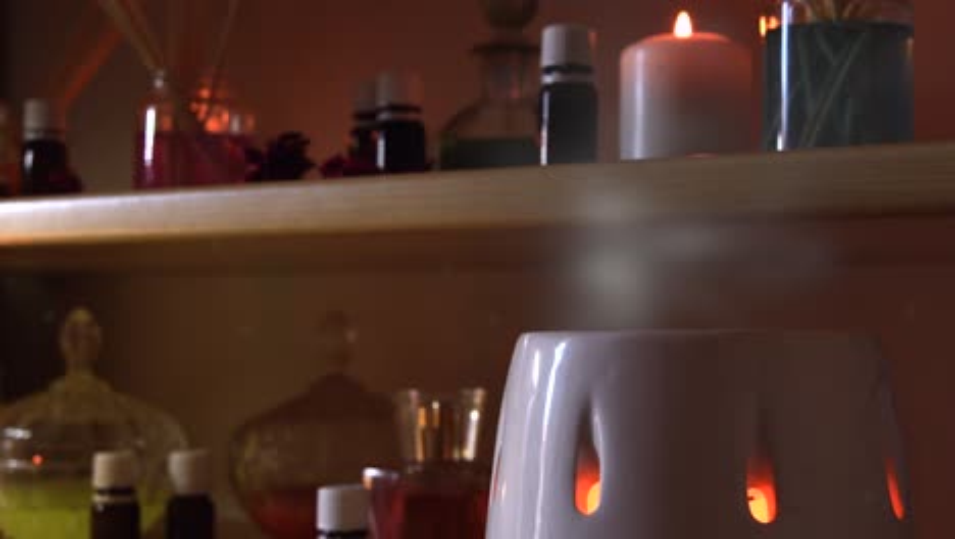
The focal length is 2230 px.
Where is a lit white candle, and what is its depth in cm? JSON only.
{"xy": [686, 94], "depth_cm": 107.7}
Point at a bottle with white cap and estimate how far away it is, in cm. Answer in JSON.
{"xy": [568, 96], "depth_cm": 111.6}
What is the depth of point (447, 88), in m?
1.34
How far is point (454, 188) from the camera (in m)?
1.05
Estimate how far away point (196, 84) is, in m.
1.26
